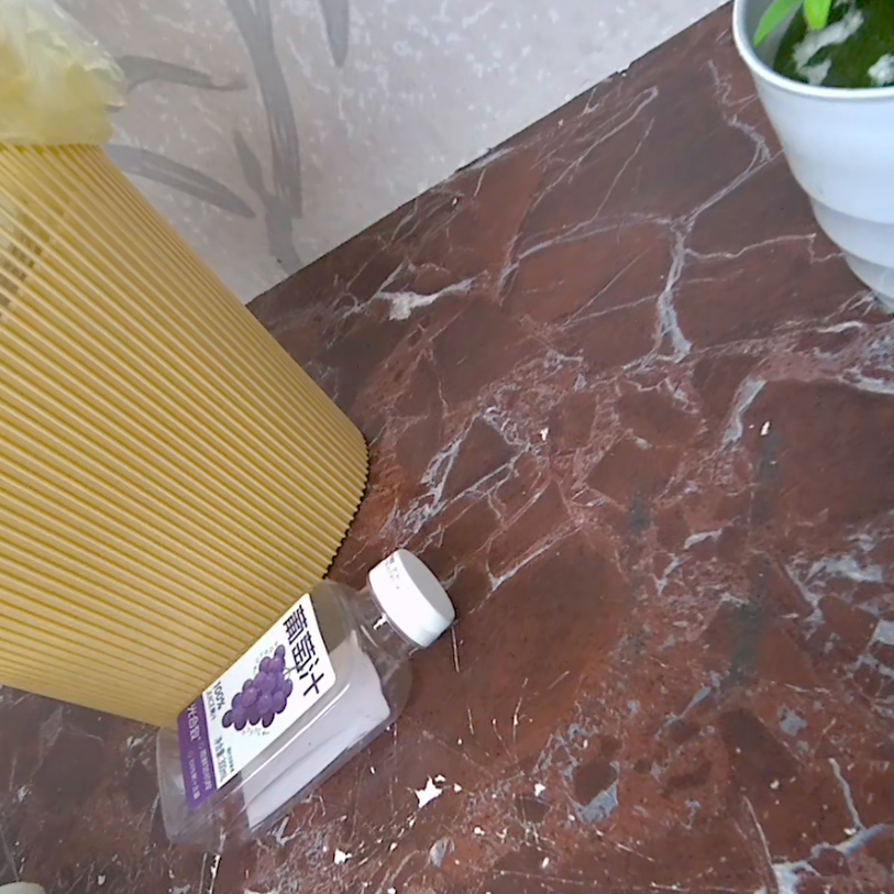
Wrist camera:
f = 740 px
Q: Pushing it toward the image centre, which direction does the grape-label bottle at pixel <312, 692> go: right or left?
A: right
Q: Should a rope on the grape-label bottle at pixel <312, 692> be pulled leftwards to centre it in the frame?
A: no
